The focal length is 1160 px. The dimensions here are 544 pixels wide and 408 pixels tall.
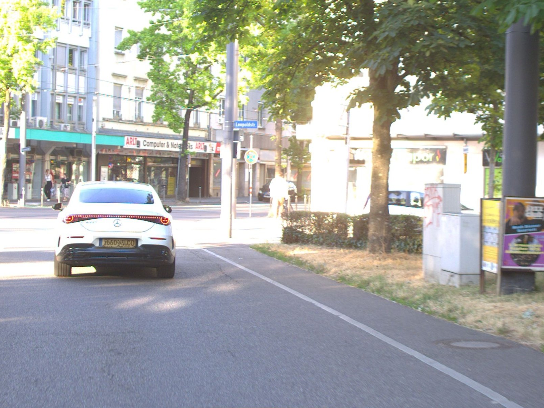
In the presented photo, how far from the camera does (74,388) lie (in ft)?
27.7

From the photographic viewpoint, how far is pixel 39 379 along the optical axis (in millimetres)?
8829

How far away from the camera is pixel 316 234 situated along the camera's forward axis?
26611 millimetres

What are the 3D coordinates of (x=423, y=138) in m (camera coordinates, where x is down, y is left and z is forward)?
(-2.37, -5.51, 42.59)

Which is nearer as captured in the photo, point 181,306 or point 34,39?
point 181,306

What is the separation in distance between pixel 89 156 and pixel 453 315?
5935 centimetres

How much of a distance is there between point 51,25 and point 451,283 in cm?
4446

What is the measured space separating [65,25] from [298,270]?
3974cm

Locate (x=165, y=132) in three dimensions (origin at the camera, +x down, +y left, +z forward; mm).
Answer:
(-4783, 7155, 78118)

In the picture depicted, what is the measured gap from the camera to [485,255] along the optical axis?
15.2 m

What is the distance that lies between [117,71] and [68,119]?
5047 millimetres

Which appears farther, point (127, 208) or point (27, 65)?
point (27, 65)

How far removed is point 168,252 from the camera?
54.5 ft

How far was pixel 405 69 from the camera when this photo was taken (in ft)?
66.5

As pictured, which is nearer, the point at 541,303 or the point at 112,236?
the point at 541,303

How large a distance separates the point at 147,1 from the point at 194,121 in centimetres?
875

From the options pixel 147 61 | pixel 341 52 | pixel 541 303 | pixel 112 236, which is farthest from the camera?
pixel 147 61

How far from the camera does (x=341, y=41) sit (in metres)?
22.4

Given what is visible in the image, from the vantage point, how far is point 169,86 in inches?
2828

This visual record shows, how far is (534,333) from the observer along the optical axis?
36.9 feet

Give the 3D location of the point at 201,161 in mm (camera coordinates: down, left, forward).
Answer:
(-2628, 4428, 72580)

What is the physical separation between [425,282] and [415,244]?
6.91 metres

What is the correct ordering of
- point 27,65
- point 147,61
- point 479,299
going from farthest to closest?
1. point 147,61
2. point 27,65
3. point 479,299
